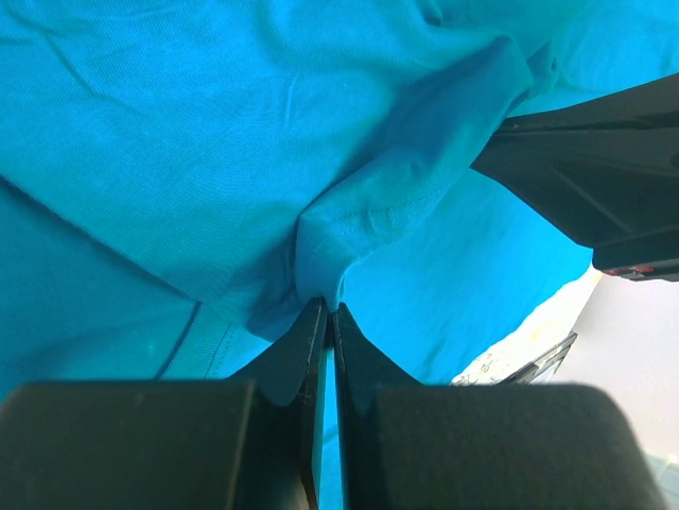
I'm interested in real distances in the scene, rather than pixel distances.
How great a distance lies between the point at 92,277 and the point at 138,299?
0.055 feet

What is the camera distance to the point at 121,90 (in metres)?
0.102

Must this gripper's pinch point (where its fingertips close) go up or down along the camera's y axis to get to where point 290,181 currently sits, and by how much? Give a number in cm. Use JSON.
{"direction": "up", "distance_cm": 4.6}

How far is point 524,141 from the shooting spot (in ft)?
0.515

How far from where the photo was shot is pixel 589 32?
0.252 metres

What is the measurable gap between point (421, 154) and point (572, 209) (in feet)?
0.231

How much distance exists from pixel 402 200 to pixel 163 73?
0.315 feet

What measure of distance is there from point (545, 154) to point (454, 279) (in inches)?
5.91

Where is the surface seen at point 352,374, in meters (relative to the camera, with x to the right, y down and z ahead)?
(0.004, 0.022, 0.081)

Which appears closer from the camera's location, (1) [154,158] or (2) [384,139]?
(1) [154,158]

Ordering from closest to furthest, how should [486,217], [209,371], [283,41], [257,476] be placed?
[257,476], [283,41], [209,371], [486,217]

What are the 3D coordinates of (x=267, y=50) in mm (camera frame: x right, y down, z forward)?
(-19, -61, 121)

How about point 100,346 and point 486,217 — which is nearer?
point 100,346

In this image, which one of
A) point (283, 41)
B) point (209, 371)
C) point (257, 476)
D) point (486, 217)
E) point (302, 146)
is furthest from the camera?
point (486, 217)

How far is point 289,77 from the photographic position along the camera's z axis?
13.0 cm

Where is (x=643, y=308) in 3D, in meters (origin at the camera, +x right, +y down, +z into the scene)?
(0.527, 0.084, 0.694)

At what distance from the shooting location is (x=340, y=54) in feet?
0.444

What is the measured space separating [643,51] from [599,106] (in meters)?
0.264

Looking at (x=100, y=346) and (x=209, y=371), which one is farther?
(x=209, y=371)

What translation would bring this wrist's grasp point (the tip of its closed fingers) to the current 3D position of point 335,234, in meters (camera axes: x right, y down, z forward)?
(0.003, -0.027, 0.007)

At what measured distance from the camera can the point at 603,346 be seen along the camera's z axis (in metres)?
0.751

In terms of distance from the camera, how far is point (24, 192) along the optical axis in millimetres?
97

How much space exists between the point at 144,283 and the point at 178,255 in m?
0.015

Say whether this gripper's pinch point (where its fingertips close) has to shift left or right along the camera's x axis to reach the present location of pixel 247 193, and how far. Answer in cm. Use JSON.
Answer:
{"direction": "left", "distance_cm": 2.6}

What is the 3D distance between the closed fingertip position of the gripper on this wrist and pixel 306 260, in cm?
2.0

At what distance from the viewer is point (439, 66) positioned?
16.1 cm

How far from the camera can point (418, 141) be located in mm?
166
